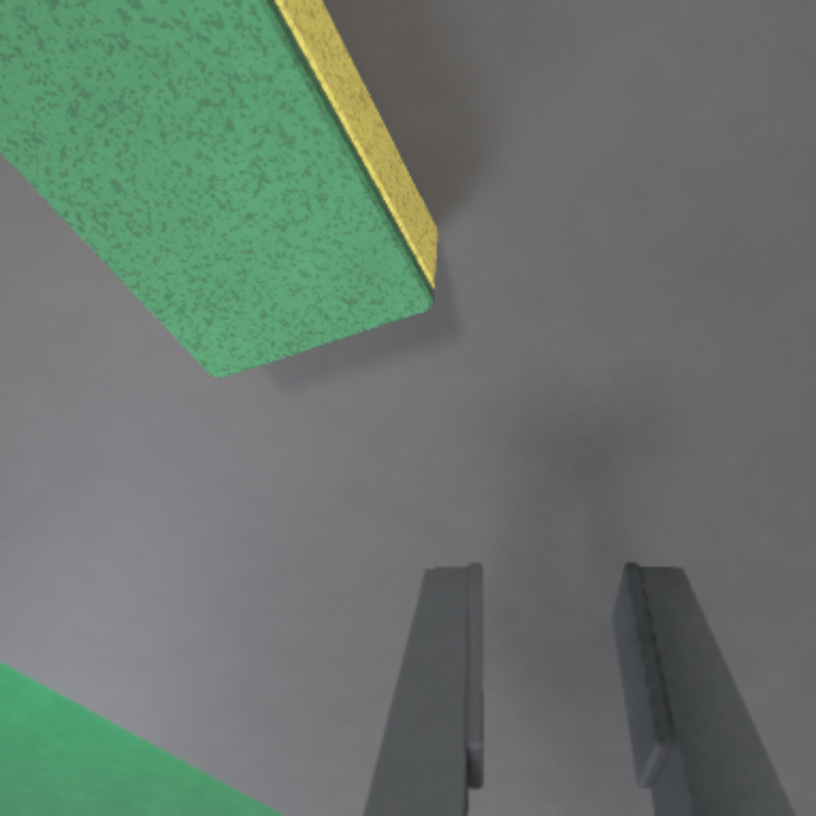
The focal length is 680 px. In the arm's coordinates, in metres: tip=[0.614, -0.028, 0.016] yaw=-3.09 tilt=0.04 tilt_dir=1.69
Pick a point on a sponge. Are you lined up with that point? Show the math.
Sponge: pixel (203, 160)
Where the gripper would land: (518, 209)
Offset right in the picture ≈ -0.066 m
Offset up in the picture ≈ 0.031 m
Picture right, in the arm's axes = (cos(yaw), sin(yaw)) = (cos(-3.09), sin(-3.09)) = (-0.999, -0.052)
Picture up, in the arm's axes = (-sin(yaw), cos(yaw)) = (0.052, -0.999)
Move = offset right · picture right + offset up · picture up = -0.066 · (-0.999, -0.052) + 0.031 · (0.052, -0.999) = (0.068, -0.028) m
Target = tip + move = (0.614, -0.028) + (0.068, -0.028) = (0.682, -0.056) m
Distance to move = √(0.068² + (-0.028)²) = 0.074 m
Lined up (within 0.02 m)? 0.074 ≥ 0.02, so no
